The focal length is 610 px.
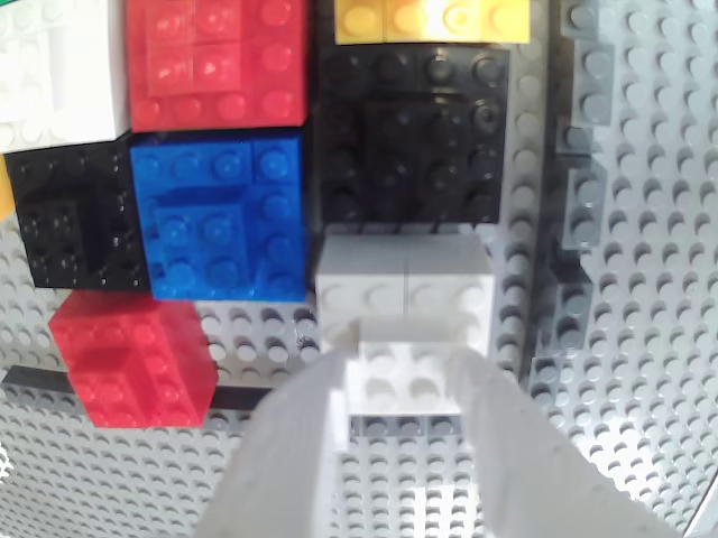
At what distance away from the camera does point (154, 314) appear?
0.398 ft

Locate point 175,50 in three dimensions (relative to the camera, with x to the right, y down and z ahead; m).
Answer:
(-0.034, -0.032, 0.091)

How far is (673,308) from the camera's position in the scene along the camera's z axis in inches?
5.49

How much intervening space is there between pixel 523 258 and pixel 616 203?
2.6 cm

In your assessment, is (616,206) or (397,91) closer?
(397,91)

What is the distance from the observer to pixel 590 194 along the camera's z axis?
0.364ft

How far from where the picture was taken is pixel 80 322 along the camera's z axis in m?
0.123

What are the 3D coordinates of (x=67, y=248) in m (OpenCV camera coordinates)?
(-0.062, 0.001, 0.106)

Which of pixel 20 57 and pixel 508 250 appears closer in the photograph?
pixel 20 57

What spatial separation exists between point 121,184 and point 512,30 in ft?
0.254

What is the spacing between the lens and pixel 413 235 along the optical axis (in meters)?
0.128

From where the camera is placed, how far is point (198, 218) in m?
0.103

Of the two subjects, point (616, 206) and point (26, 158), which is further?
point (616, 206)

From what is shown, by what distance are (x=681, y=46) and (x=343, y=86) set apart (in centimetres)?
7.9

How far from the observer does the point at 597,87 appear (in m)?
0.104

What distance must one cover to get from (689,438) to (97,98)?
190 mm

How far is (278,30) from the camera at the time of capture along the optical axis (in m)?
0.098

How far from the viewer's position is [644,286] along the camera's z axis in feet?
0.449

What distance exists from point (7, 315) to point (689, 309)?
0.194m

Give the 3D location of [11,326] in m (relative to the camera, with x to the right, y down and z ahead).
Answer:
(-0.113, 0.026, 0.153)

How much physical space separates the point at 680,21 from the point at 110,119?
0.123m
